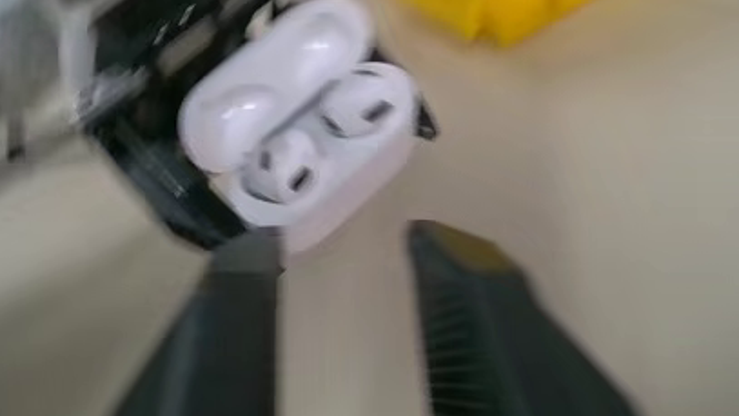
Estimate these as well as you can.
Q1. Give the earbud's coordinates in the camera frame, in inches, with axes x forward, y right, z down.
A1. 7.0, -0.3, -0.2

